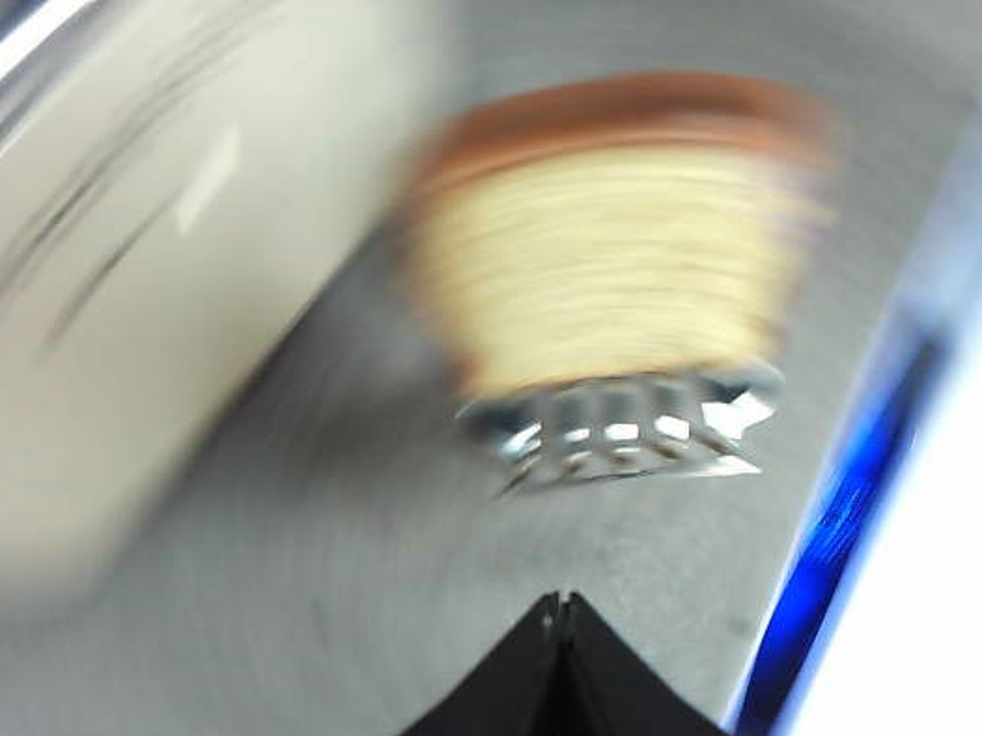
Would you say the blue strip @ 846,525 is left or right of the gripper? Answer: Right, as far as I can tell.
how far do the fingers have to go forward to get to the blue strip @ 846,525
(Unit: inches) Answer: Approx. 6.9 in.
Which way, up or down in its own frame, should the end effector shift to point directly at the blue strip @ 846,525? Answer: Shift down.
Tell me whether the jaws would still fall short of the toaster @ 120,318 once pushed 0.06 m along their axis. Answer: yes
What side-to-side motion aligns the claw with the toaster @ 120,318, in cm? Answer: Maybe 11.8 cm to the left.
